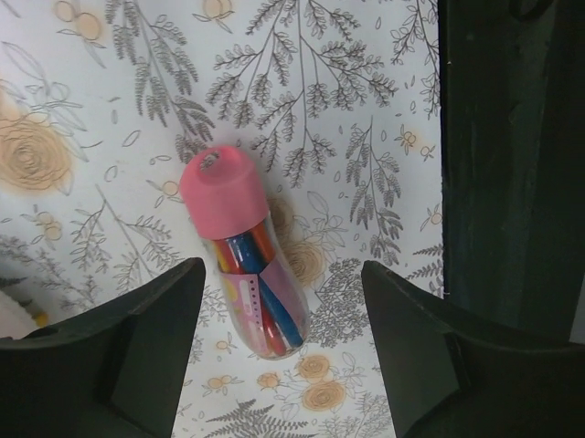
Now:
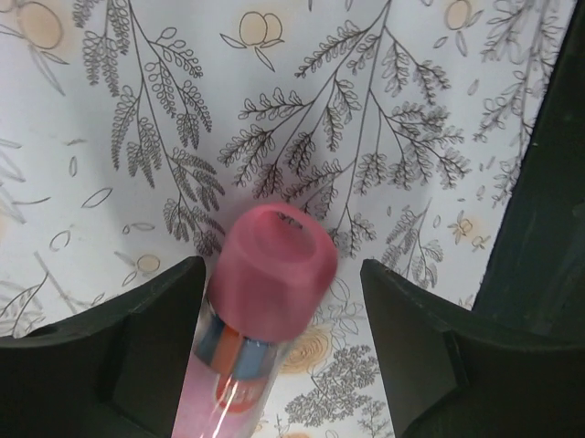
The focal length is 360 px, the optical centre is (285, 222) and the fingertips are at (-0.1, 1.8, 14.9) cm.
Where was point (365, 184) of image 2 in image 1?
[315, 109]
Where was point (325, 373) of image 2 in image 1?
[326, 288]
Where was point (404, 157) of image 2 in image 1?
[340, 84]
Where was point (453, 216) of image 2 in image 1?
[396, 130]
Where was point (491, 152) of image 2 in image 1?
[410, 72]
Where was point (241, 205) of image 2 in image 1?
[227, 135]
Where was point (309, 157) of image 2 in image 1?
[268, 92]
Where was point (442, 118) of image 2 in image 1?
[361, 49]
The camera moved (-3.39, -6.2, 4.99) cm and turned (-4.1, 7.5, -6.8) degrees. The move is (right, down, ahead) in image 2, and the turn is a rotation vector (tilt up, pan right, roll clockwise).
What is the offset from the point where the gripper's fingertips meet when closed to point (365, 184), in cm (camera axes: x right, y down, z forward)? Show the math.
Same point in image 1: (315, 109)
Lens distortion: small
Without the rotation = (315, 109) rotated by (4.1, -7.5, 6.8) degrees = (283, 82)
Shift in y = 82 - 184 = -102 px
Pixels from centre = 82 - 222 = -140 px
Depth = (focal length · move down - pixels from centre · move ahead) / shift = (360 · (-6.2) - (-140) · 4.99) / (-102) = (-2232 - (-698.6)) / (-102) = -1533.4 / (-102) = 15.0 cm
Right of the camera = (x - centre x) · depth / focal length = (365 - 285) · 15.0 / 360 = 3.3 cm
Down from the camera = (y - centre y) · depth / focal length = (184 - 222) · 15.0 / 360 = -1.6 cm
Offset = (right, down, depth) - fingertips = (3.3, -1.6, 15.0) - (-0.1, 1.8, 14.9) = (3.4, -3.4, 0.1) cm
Between the fingers? no
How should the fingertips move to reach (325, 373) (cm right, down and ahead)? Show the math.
Same point in image 1: (326, 288)
Lens distortion: small
Without the rotation = (326, 288) rotated by (4.1, -7.5, 6.8) degrees = (272, 263)
Shift in y = 263 - 373 = -110 px
Pixels from centre = 263 - 222 = 41 px
Depth = (focal length · move down - pixels from centre · move ahead) / shift = (360 · (-6.2) - 41 · 4.99) / (-110) = (-2232 - 204.59) / (-110) = -2436.59 / (-110) = 22.2 cm
Right of the camera = (x - centre x) · depth / focal length = (325 - 285) · 22.2 / 360 = 2.5 cm
Down from the camera = (y - centre y) · depth / focal length = (373 - 222) · 22.2 / 360 = 9.3 cm
Offset = (right, down, depth) - fingertips = (2.5, 9.3, 22.2) - (-0.1, 1.8, 14.9) = (2.6, 7.5, 7.3) cm
Between the fingers? no
